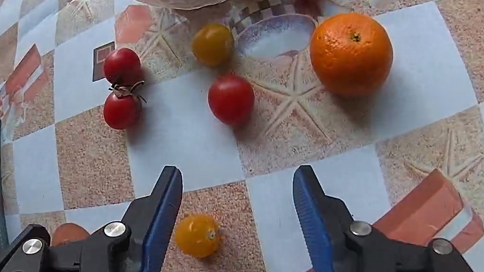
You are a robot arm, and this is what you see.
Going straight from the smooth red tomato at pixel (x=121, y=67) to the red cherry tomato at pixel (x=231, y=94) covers 6.9 centimeters.
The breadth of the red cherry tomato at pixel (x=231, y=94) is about 2.2 centimeters.
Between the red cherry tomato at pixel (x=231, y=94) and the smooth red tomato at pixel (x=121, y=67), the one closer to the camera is the red cherry tomato.
